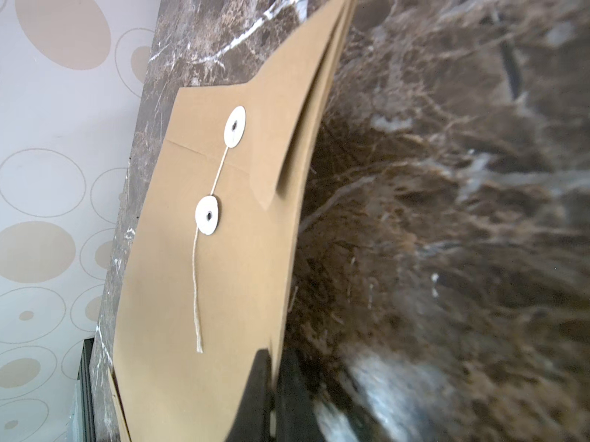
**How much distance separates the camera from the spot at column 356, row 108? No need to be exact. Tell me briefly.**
Its depth is about 104mm.

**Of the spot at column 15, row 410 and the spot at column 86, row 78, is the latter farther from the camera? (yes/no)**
no

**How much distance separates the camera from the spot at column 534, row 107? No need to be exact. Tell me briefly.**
Approximately 69mm.

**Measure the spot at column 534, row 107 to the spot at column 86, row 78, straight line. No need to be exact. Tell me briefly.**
Approximately 513mm.

